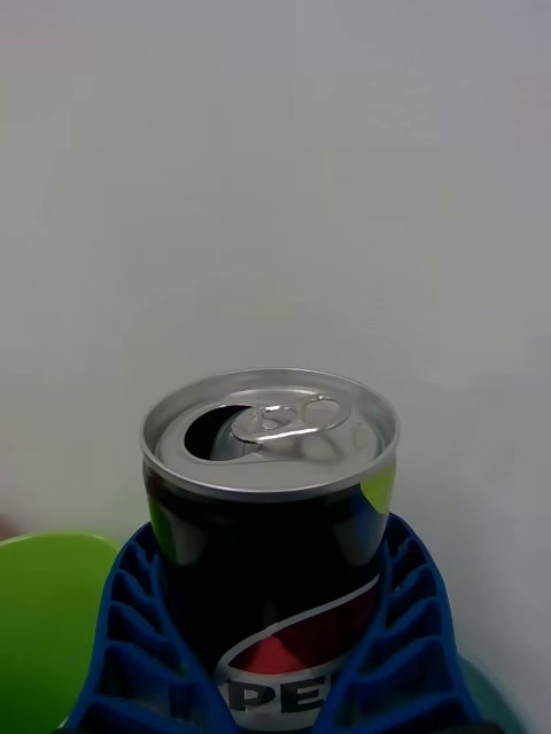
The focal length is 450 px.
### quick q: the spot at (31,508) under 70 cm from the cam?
Yes.

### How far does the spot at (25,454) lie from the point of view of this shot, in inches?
13.0 in.

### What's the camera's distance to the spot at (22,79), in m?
0.222 m.

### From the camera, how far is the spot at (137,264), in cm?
23.0 cm.

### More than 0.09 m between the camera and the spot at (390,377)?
Yes.

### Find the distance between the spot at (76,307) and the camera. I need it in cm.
25.8 cm.

